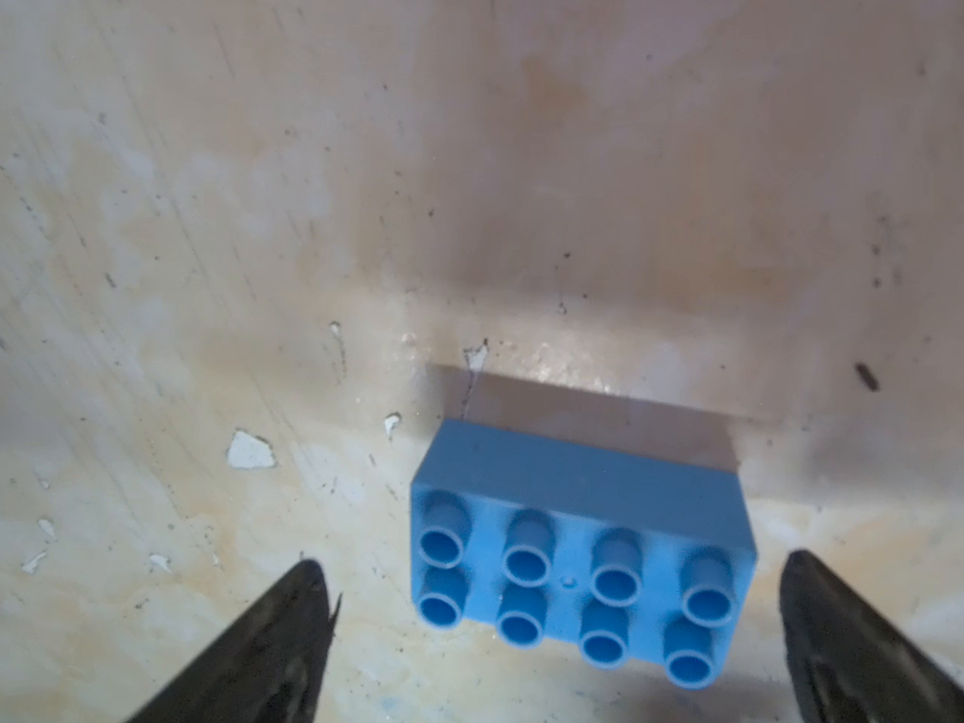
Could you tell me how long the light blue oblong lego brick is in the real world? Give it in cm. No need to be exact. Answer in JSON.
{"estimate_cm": 6}
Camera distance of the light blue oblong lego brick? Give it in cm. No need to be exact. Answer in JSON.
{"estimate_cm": 10}
